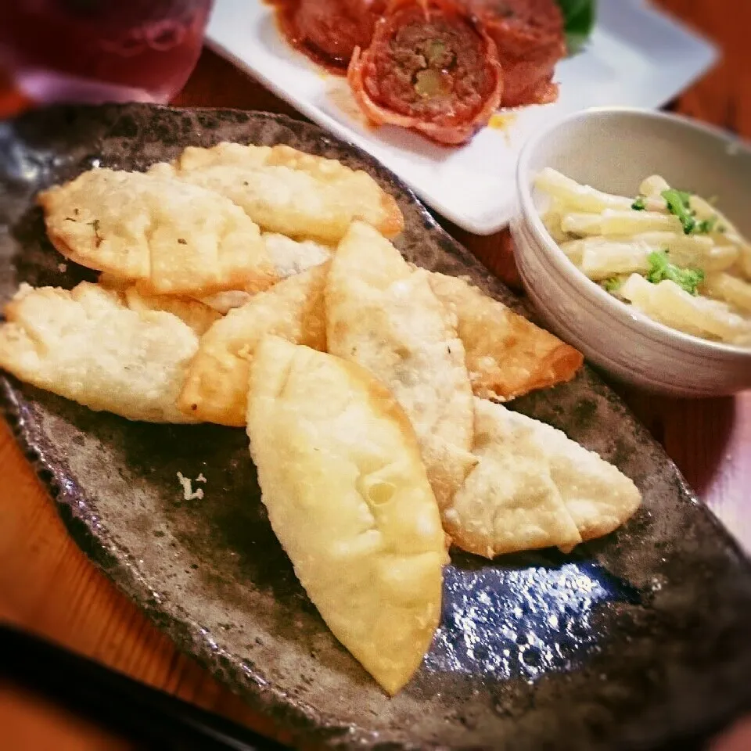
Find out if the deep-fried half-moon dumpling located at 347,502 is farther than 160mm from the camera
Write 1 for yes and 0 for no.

1

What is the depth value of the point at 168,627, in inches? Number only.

9.0

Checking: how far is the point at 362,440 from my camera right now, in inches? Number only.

9.7

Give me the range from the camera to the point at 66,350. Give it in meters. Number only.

0.249

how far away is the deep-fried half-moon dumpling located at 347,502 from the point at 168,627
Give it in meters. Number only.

0.047

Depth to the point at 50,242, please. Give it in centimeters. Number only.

25.9

